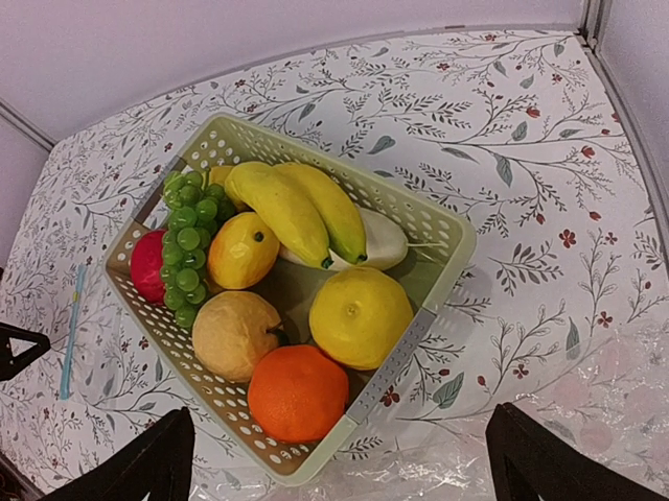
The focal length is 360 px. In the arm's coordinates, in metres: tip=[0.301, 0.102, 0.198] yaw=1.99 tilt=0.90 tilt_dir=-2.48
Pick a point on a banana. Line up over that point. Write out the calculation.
Banana: pixel (256, 185)
Going straight down, the gripper lands at: (411, 407)
Error right in the image: about -0.083 m
Error up in the image: about 0.154 m
Image right, in the arm's axes = (cos(yaw), sin(yaw)) = (cos(1.99), sin(1.99)) = (-0.407, 0.913)
Image up, in the arm's axes = (-sin(yaw), cos(yaw)) = (-0.913, -0.407)
Move = error right * image right + error up * image up = -0.083 * (-0.407, 0.913) + 0.154 * (-0.913, -0.407) = (-0.107, -0.138) m
Target = tip + move = (0.301, 0.102) + (-0.107, -0.138) = (0.194, -0.036) m
Distance to move = sqrt((-0.107)^2 + (-0.138)^2) = 0.175 m
Already lined up (within 0.02 m)? 0.175 >= 0.02, so no
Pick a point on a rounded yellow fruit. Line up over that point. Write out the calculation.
Rounded yellow fruit: pixel (361, 313)
Going straight down, the gripper lands at: (411, 407)
Error right in the image: about -0.021 m
Error up in the image: about 0.065 m
Image right, in the arm's axes = (cos(yaw), sin(yaw)) = (cos(1.99), sin(1.99)) = (-0.407, 0.913)
Image up, in the arm's axes = (-sin(yaw), cos(yaw)) = (-0.913, -0.407)
Move = error right * image right + error up * image up = -0.021 * (-0.407, 0.913) + 0.065 * (-0.913, -0.407) = (-0.051, -0.046) m
Target = tip + move = (0.301, 0.102) + (-0.051, -0.046) = (0.250, 0.056) m
Distance to move = sqrt((-0.051)^2 + (-0.046)^2) = 0.069 m
Already lined up (within 0.02 m)? 0.069 >= 0.02, so no
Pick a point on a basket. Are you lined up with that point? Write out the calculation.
Basket: pixel (226, 140)
Going straight down, the gripper lands at: (411, 407)
Error right in the image: about -0.164 m
Error up in the image: about 0.270 m
Image right, in the arm's axes = (cos(yaw), sin(yaw)) = (cos(1.99), sin(1.99)) = (-0.407, 0.913)
Image up, in the arm's axes = (-sin(yaw), cos(yaw)) = (-0.913, -0.407)
Move = error right * image right + error up * image up = -0.164 * (-0.407, 0.913) + 0.270 * (-0.913, -0.407) = (-0.180, -0.260) m
Target = tip + move = (0.301, 0.102) + (-0.180, -0.260) = (0.121, -0.158) m
Distance to move = sqrt((-0.180)^2 + (-0.260)^2) = 0.316 m
Lined up (within 0.02 m)? 0.316 >= 0.02, so no
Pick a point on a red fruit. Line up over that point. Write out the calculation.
Red fruit: pixel (147, 253)
Going straight down, the gripper lands at: (411, 407)
Error right in the image: about -0.220 m
Error up in the image: about 0.134 m
Image right, in the arm's axes = (cos(yaw), sin(yaw)) = (cos(1.99), sin(1.99)) = (-0.407, 0.913)
Image up, in the arm's axes = (-sin(yaw), cos(yaw)) = (-0.913, -0.407)
Move = error right * image right + error up * image up = -0.220 * (-0.407, 0.913) + 0.134 * (-0.913, -0.407) = (-0.033, -0.255) m
Target = tip + move = (0.301, 0.102) + (-0.033, -0.255) = (0.268, -0.153) m
Distance to move = sqrt((-0.033)^2 + (-0.255)^2) = 0.257 m
Already lined up (within 0.02 m)? 0.257 >= 0.02, so no
